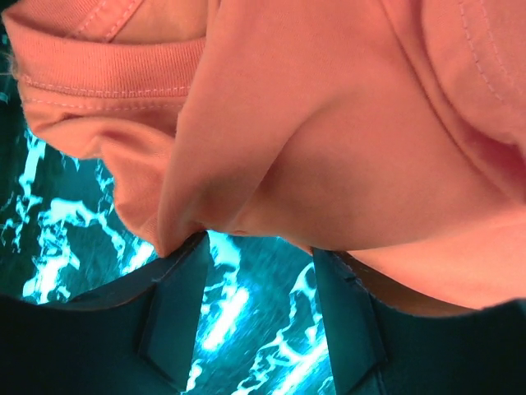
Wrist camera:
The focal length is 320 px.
Input: What forward distance along the gripper's pointing direction separates the fingertips from the orange cloth located at (355, 127)? [centimeters] Just the number.
Output: 1.6
Input: Which way should the end effector shift to line up with the orange cloth located at (355, 127), left or right?
Output: right
